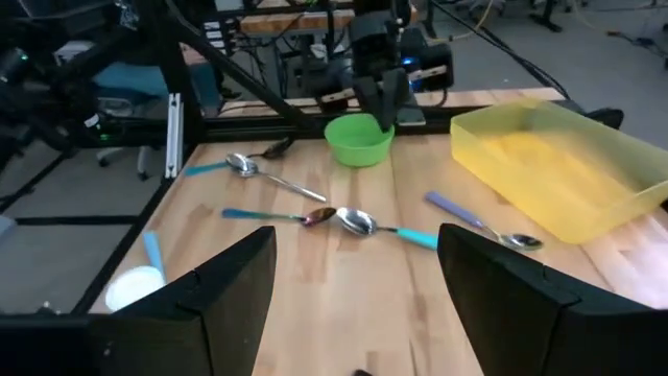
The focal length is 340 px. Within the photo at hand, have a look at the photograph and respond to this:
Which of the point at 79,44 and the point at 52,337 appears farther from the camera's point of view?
the point at 79,44

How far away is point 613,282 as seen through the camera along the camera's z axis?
373 mm

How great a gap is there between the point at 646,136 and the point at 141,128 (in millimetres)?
2712

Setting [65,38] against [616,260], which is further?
[65,38]

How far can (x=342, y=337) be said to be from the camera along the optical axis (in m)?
0.347

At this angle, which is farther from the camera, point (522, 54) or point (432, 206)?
point (522, 54)

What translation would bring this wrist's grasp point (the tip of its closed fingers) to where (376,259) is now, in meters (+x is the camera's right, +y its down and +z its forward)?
(0.044, 0.071, 0.313)

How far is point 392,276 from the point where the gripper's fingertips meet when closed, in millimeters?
310

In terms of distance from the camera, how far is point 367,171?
56.4cm

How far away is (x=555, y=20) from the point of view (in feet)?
13.141

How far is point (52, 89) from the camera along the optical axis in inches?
24.21

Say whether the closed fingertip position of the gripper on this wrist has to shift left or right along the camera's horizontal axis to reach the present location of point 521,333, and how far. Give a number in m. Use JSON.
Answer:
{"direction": "right", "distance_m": 0.031}

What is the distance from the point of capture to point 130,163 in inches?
86.31

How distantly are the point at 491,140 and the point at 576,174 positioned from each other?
14.1 centimetres

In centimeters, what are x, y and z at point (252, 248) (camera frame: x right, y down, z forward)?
(-2.1, 1.6, 8.9)

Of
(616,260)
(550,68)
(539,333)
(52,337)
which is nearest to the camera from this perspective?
(52,337)

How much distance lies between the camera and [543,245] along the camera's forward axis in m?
0.420

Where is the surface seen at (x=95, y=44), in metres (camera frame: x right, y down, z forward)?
(-0.496, -0.299, 0.706)

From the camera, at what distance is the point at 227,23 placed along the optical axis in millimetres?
1604

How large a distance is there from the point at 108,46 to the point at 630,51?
162.68 inches

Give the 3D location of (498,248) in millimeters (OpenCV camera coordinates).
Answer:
(44, 16, 90)

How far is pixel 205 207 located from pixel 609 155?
24.13 inches

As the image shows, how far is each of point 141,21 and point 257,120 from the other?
0.829ft

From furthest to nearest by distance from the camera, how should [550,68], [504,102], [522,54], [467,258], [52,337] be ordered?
[522,54]
[550,68]
[504,102]
[467,258]
[52,337]

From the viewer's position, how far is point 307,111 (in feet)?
2.364

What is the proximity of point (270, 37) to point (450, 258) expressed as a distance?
1.673 metres

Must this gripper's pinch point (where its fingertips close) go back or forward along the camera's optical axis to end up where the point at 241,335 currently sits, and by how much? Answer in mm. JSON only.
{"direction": "back", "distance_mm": 32}
